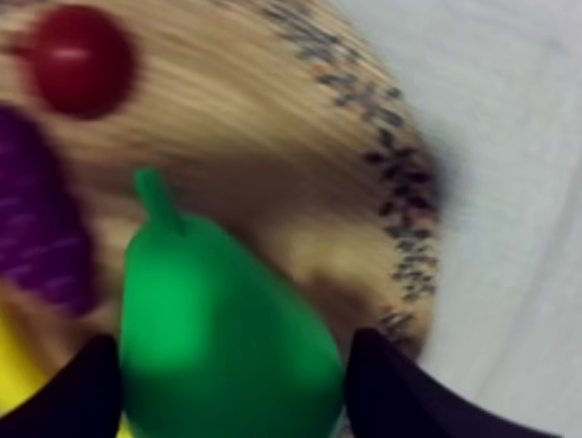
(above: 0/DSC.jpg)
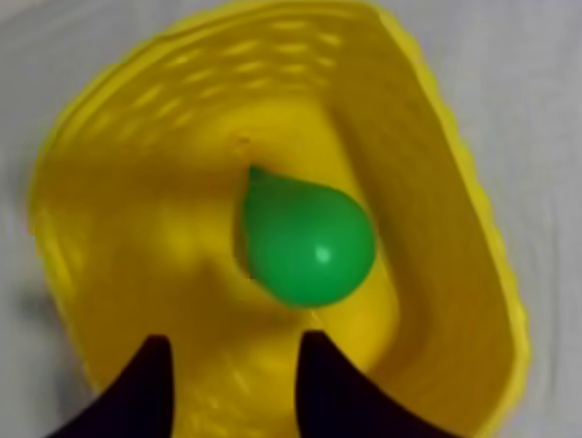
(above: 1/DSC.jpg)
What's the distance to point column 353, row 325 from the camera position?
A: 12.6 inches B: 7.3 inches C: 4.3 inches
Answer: A
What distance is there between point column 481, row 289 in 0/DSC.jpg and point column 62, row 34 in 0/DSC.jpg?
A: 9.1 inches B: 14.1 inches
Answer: A
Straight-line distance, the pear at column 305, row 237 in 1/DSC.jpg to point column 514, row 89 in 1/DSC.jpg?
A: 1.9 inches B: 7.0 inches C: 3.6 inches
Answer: B
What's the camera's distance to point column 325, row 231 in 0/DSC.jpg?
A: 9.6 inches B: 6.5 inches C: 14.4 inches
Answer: A
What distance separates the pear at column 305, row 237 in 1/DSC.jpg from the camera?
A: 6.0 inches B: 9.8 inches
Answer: B
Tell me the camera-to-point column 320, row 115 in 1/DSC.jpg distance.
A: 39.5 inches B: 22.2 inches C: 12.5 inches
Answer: C
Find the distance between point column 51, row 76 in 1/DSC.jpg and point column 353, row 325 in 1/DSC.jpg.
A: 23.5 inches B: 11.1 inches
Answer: B
